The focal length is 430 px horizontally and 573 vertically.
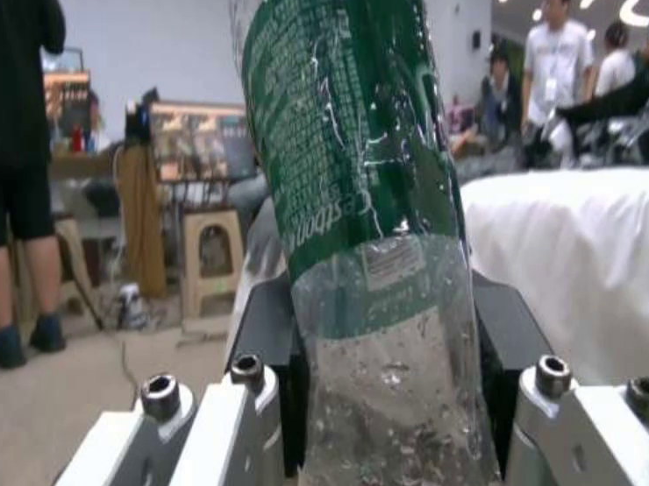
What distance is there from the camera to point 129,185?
2736 mm

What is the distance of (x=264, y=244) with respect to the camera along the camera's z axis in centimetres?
99.4

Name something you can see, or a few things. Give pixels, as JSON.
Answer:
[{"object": "bottle", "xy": [357, 184]}]

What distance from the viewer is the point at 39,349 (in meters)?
1.97

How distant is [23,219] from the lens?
1824mm

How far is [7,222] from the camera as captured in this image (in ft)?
6.05

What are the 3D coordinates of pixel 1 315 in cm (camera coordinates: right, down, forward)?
(-132.9, 22.7, 181.6)

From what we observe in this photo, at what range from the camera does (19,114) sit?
5.686 feet

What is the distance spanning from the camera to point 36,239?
6.044 ft

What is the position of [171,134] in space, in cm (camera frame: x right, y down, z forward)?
(-79.4, -42.4, 230.6)

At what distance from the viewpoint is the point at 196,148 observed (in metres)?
2.35
